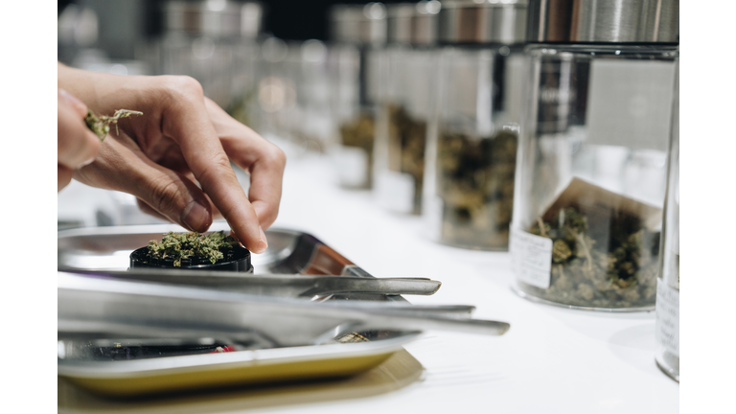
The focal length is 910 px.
Operator: Looking at this photo, what's the depth of the metal utensil at (273, 283)?
Robot: About 396 millimetres
Operator: Which is farther from the spot the photo was taken from, the yellow tray at (227, 368) or the blurred glass jar at (670, 256)?
Robot: The blurred glass jar
Operator: Give the depth of point (646, 248) relative to the camera.
Robot: About 493 millimetres
Operator: What depth would a depth sensor at the camera report for the metal tongs at (238, 314)?
Robot: About 355 millimetres
Operator: How far off is the small black dish from whoever took this picture?
Robot: About 421 millimetres
Operator: distance camera point (102, 290)
Robot: About 343 millimetres
Operator: How much distance separates the camera from point (636, 10)?
Robot: About 470 millimetres
Operator: Find the real distance, not the image one, between the yellow tray at (227, 368) and the metal tongs at (238, 314).
Robot: About 21 millimetres
